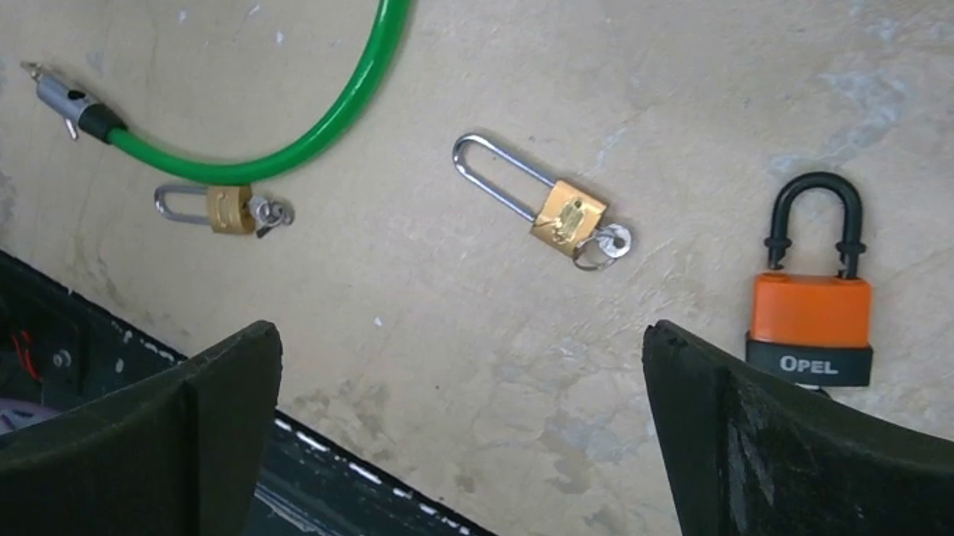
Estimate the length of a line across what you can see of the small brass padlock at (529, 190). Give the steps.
True span ≈ 9.7 cm
Endpoints: (457, 140), (621, 255)
Span in the image = √((621 − 457)² + (255 − 140)²) = 200 px
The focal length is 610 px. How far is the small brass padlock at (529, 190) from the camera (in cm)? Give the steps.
Depth = focal length × true span ÷ span in the image = 610 × 9.7 ÷ 200 = 29.6 cm
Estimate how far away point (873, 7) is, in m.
0.22
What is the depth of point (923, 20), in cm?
21.8
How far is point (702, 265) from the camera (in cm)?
27.2
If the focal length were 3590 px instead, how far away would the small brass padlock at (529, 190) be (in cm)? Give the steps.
Depth = focal length × true span ÷ span in the image = 3590 × 9.7 ÷ 200 = 174.1 cm
